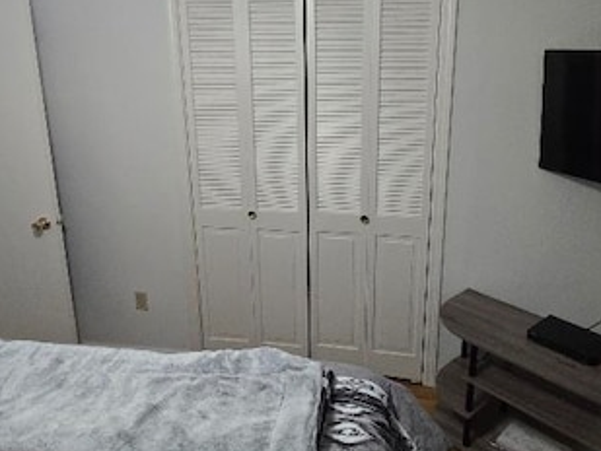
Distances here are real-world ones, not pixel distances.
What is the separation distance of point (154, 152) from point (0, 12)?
37.0 inches

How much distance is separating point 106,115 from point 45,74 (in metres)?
0.37

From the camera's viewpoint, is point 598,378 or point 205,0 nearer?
point 598,378

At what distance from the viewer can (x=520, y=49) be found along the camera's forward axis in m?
1.96

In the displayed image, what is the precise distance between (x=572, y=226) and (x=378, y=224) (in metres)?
0.87

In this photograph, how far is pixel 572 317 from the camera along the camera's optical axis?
2237mm

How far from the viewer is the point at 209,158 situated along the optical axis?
2418mm

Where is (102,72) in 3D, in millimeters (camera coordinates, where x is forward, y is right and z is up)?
(2379, -970, 761)

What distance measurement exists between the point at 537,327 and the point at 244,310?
1436 millimetres

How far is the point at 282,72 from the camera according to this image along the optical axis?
2190mm

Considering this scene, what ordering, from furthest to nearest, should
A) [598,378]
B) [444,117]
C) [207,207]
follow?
[207,207] → [444,117] → [598,378]

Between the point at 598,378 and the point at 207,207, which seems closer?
the point at 598,378

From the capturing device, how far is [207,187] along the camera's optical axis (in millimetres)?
2470

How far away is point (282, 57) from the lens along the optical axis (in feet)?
7.12

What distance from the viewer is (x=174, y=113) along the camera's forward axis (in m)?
2.36

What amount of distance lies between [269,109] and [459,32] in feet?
3.01

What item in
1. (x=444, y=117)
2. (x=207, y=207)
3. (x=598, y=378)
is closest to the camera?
(x=598, y=378)

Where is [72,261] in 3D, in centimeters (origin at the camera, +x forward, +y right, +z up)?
(276, -124, -18)

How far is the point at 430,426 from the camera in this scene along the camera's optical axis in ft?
5.32

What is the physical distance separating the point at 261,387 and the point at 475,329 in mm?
1031

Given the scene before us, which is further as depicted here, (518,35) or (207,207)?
(207,207)

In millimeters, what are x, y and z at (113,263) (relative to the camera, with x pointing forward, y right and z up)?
(2710, -1004, -191)

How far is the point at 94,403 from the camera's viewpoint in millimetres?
1391
